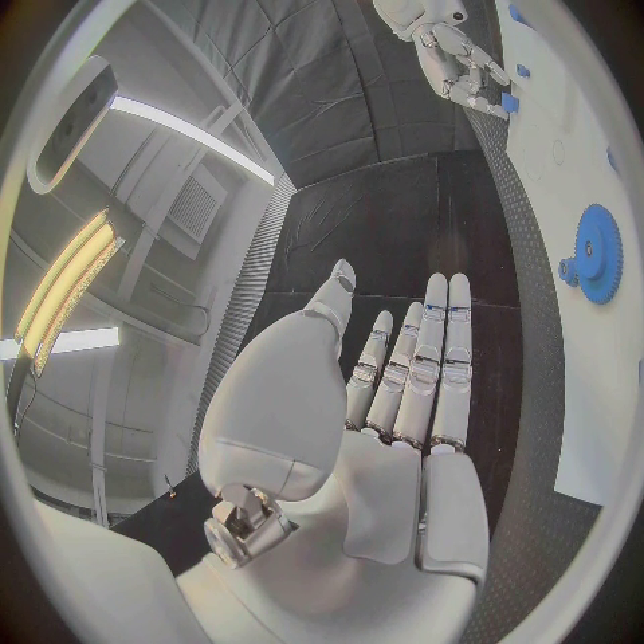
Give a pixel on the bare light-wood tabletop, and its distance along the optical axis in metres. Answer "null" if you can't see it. null
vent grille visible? Yes
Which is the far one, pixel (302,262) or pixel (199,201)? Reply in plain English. Given pixel (302,262) and pixel (199,201), the farther one from the lens is pixel (199,201).
